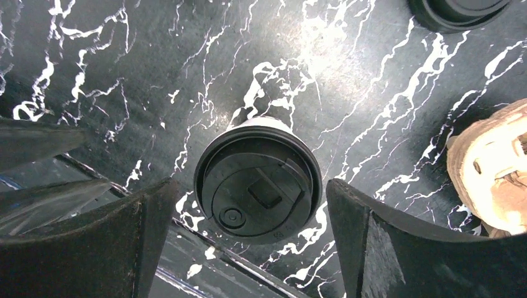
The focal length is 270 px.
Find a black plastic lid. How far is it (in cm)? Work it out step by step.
Pixel: (258, 180)
Opposite edges: (194, 184), (320, 184)
Apparent size = 320 - 194 = 126 px
Actual size ≈ 8.6 cm
Depth = focal length * actual size / apparent size = 270 * 8.6 / 126 = 18.4 cm
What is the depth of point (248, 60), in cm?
27.0
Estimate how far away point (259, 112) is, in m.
0.287
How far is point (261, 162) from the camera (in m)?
0.162
